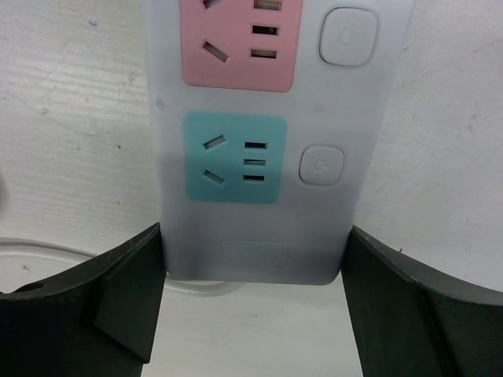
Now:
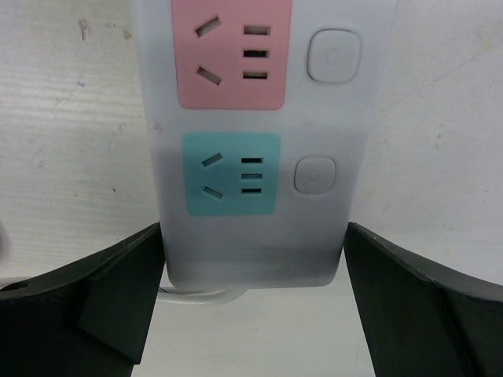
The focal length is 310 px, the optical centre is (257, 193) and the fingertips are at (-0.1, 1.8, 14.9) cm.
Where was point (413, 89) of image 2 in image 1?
[450, 58]
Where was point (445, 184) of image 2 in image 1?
[474, 173]
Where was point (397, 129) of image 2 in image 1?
[428, 103]
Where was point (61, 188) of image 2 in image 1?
[64, 140]
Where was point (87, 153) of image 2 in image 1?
[91, 107]
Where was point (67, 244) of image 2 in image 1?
[66, 203]
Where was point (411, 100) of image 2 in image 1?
[447, 71]
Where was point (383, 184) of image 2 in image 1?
[406, 167]
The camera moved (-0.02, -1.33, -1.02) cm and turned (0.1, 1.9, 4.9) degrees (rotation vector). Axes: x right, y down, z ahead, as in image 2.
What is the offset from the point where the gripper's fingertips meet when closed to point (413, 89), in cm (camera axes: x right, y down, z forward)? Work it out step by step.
Same point in image 1: (450, 58)
Lens distortion: small
With the camera's turn undone = (450, 58) rotated by (-0.1, -1.9, -4.9) degrees = (424, 46)
Disparity in y = 46 - 89 = -43 px
Pixels from centre = 46 - 193 = -147 px
Depth = (focal length · move down - pixels from centre · move ahead) / disparity = (310 · (-1.33) - (-147) · (-1.02)) / (-43) = (-412.3 - 149.94) / (-43) = -562.24 / (-43) = 13.1 cm
Right of the camera = (x - centre x) · depth / focal length = (413 - 257) · 13.1 / 310 = 6.6 cm
Down from the camera = (y - centre y) · depth / focal length = (89 - 193) · 13.1 / 310 = -4.4 cm
From the fingertips = (right, down, depth) - fingertips = (6.6, -4.4, 13.1) - (-0.1, 1.8, 14.9) = (6.7, -6.2, -1.8) cm
Between the fingers? no
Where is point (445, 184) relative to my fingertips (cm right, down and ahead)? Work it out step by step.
Same point in image 1: (474, 173)
Lens distortion: small
With the camera's turn undone = (474, 173) rotated by (-0.1, -1.9, -4.9) degrees = (457, 156)
Disparity in y = 156 - 184 = -28 px
Pixels from centre = 156 - 193 = -37 px
Depth = (focal length · move down - pixels from centre · move ahead) / disparity = (310 · (-1.33) - (-37) · (-1.02)) / (-28) = (-412.3 - 37.74) / (-28) = -450.04 / (-28) = 16.1 cm
Right of the camera = (x - centre x) · depth / focal length = (445 - 257) · 16.1 / 310 = 9.8 cm
Down from the camera = (y - centre y) · depth / focal length = (184 - 193) · 16.1 / 310 = -0.5 cm
From the fingertips = (right, down, depth) - fingertips = (9.8, -0.5, 16.1) - (-0.1, 1.8, 14.9) = (9.9, -2.3, 1.2) cm
Between the fingers? no
